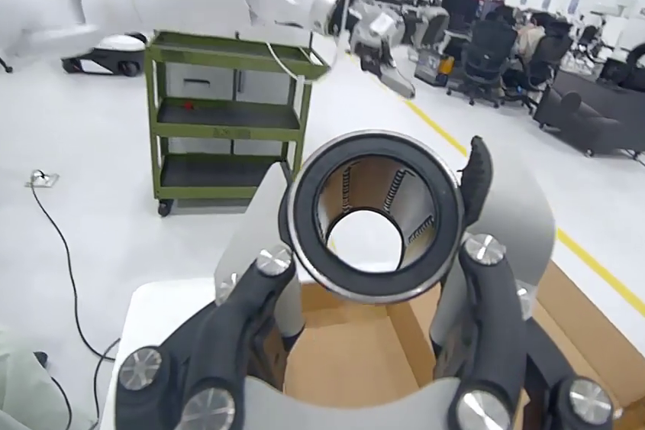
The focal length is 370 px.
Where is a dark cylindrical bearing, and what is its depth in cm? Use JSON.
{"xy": [390, 174], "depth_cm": 11.3}
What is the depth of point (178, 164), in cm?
178.0
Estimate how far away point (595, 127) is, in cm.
319.5
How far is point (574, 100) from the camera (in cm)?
328.0
